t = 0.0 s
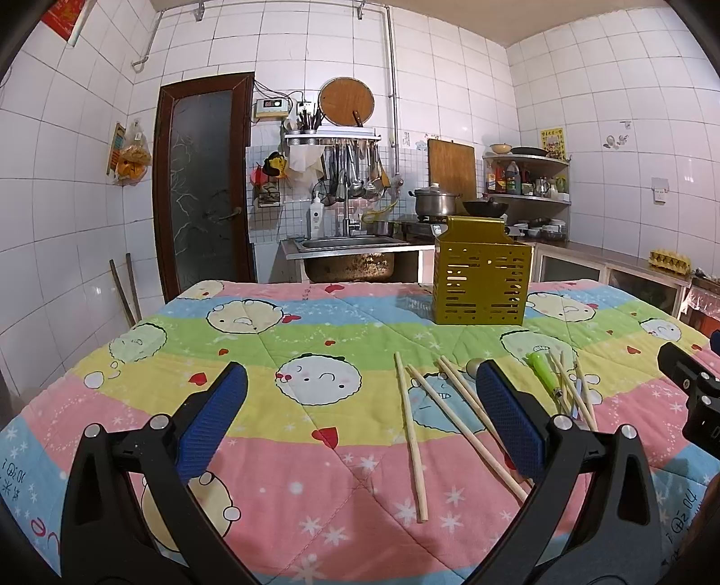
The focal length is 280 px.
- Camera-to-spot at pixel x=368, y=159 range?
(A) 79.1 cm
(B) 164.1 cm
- B
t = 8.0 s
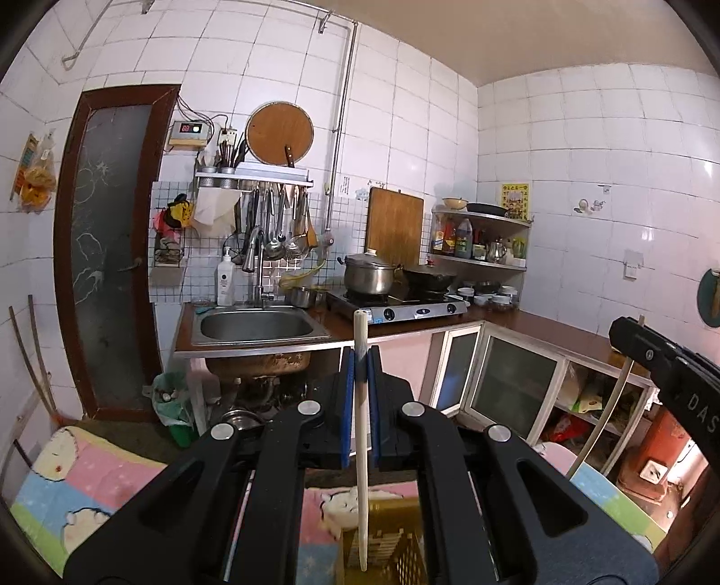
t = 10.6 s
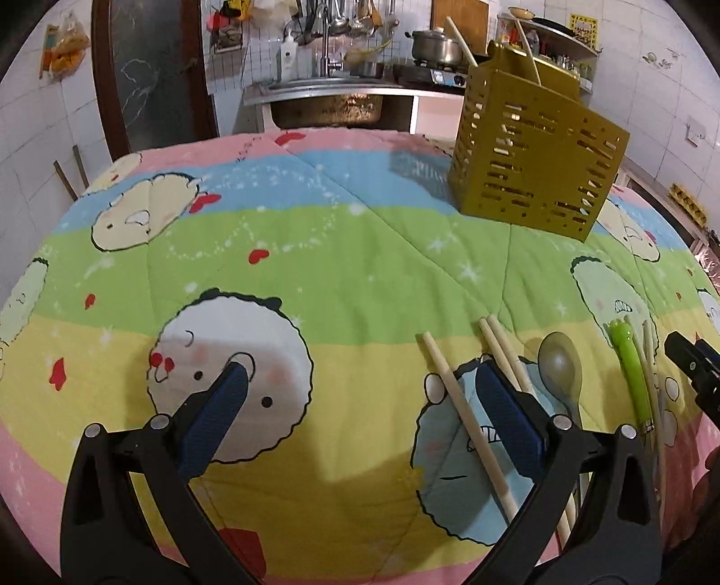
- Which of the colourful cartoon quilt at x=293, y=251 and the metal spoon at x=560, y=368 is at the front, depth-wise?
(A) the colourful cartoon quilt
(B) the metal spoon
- B
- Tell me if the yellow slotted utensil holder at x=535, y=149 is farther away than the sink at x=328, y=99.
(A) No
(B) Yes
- A
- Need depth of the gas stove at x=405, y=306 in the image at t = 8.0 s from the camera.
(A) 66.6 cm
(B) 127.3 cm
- B
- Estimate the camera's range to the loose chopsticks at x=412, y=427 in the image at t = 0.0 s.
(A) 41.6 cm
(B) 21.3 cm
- B
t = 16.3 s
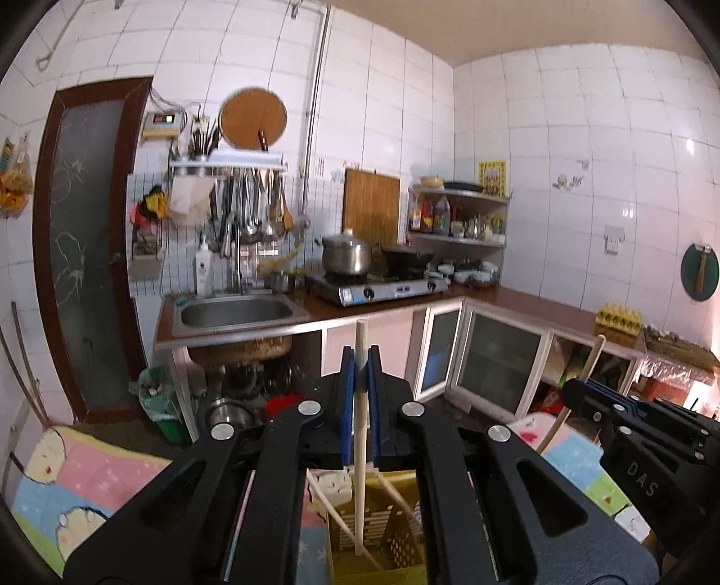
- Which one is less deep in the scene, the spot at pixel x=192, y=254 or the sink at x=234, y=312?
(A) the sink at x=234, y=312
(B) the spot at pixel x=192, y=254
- A
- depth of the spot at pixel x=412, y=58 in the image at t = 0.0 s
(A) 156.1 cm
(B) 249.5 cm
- A
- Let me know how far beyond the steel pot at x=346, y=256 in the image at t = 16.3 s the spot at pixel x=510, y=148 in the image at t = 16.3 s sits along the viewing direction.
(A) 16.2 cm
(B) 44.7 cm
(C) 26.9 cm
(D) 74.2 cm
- B
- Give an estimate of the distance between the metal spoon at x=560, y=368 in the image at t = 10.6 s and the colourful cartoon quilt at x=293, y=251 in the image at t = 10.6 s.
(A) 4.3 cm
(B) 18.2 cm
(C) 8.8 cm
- B
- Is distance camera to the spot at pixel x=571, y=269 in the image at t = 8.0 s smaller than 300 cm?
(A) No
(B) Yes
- B
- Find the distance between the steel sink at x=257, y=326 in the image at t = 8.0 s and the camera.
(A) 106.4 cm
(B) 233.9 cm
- A
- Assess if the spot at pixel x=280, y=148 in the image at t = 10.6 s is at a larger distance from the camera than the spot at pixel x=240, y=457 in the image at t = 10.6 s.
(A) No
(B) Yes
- B
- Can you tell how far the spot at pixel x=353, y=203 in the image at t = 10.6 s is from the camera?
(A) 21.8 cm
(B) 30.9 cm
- A
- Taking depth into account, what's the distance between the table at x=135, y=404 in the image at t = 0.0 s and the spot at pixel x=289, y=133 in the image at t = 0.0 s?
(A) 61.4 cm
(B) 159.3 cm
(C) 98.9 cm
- B
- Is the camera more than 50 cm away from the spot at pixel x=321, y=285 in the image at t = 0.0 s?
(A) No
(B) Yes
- B
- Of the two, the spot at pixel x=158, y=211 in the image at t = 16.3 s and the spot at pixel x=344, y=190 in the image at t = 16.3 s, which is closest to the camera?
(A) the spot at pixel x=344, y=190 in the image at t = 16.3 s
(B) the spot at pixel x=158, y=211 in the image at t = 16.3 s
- B
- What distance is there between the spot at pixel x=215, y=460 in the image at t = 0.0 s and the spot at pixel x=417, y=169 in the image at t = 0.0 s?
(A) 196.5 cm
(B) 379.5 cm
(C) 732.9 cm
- A
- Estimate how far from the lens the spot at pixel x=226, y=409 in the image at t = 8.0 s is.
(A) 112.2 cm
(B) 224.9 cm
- A
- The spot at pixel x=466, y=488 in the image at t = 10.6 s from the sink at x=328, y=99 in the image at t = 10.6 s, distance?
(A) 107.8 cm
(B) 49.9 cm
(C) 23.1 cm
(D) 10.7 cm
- A
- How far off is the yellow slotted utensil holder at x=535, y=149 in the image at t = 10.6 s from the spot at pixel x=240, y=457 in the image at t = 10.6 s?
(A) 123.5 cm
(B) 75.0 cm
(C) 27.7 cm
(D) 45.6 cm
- C
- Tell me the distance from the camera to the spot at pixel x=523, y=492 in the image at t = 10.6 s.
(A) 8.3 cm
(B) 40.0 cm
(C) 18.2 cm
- A
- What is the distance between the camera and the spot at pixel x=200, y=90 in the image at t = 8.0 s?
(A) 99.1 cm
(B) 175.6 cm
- A
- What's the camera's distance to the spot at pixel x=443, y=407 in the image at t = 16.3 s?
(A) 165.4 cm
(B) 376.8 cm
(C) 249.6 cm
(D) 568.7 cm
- A
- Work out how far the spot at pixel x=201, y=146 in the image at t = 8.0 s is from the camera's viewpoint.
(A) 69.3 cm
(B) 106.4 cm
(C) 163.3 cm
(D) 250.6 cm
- B
